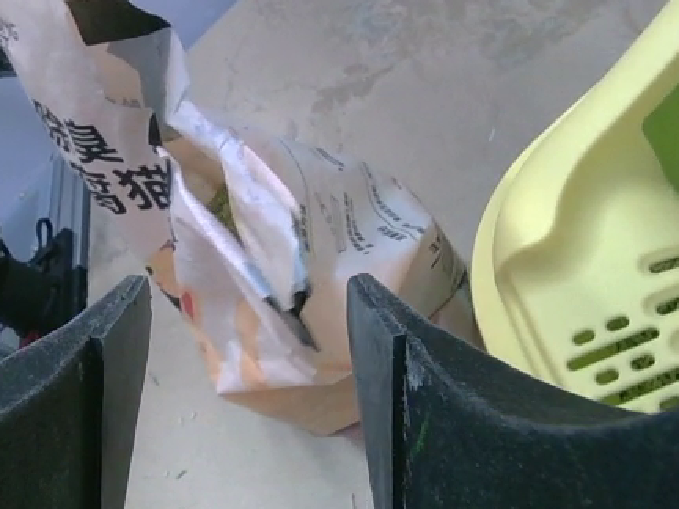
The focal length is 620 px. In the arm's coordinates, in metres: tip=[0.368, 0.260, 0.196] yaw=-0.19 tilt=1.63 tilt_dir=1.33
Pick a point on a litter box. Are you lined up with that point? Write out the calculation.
Litter box: pixel (610, 249)
Where the gripper would land, going straight down: (544, 489)
Offset right in the image ≈ 0.068 m
Offset up in the image ≈ 0.028 m
Image right, in the arm's axes = (cos(yaw), sin(yaw)) = (cos(-0.19), sin(-0.19)) = (0.982, -0.189)
Image up, in the arm's axes = (-sin(yaw), cos(yaw)) = (0.189, 0.982)
Move = offset right · image right + offset up · image up = 0.068 · (0.982, -0.189) + 0.028 · (0.189, 0.982) = (0.072, 0.015) m
Target = tip + move = (0.368, 0.260) + (0.072, 0.015) = (0.440, 0.275) m
Distance to move = √(0.072² + 0.015²) = 0.074 m
Lined up (within 0.02 m)? 0.074 ≥ 0.02, so no
